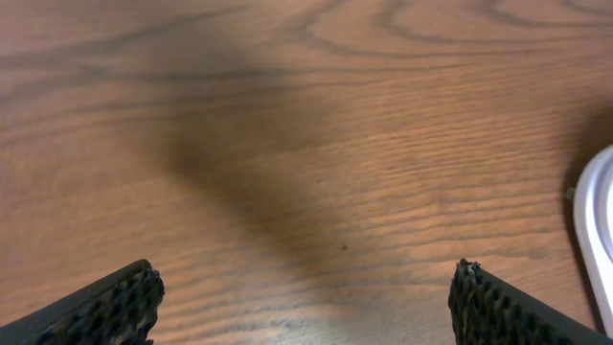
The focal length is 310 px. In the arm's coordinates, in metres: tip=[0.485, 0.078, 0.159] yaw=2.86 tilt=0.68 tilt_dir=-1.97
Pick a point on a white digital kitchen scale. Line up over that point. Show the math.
White digital kitchen scale: at (592, 210)
Spot straight below the gripper: (288, 257)
Gap right in the picture ≈ 0.259 m
Gap up in the picture ≈ 0.040 m
Picture right, in the arm's axes = (cos(yaw), sin(yaw)) = (cos(2.86), sin(2.86)) = (-0.961, 0.278)
Picture up, in the arm's axes = (-sin(yaw), cos(yaw)) = (-0.278, -0.961)
Move = gap right * picture right + gap up * picture up = 0.259 * (-0.961, 0.278) + 0.040 * (-0.278, -0.961) = (-0.260, 0.034) m
Goal = tip + move = (0.485, 0.078) + (-0.260, 0.034) = (0.225, 0.112) m
Distance to move = sqrt((-0.260)^2 + 0.034^2) = 0.262 m
Already lined up (within 0.02 m)? 0.262 >= 0.02, so no
